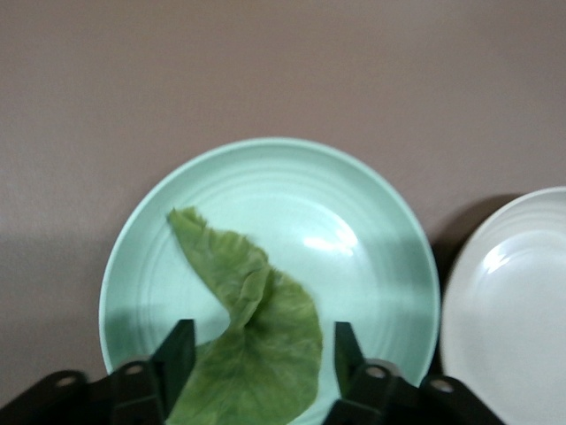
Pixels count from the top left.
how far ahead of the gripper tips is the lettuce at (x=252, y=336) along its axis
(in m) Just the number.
0.032

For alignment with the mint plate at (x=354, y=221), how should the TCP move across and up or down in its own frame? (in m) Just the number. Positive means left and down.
(-0.054, -0.054)

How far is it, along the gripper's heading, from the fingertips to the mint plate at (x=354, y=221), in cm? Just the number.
5.9

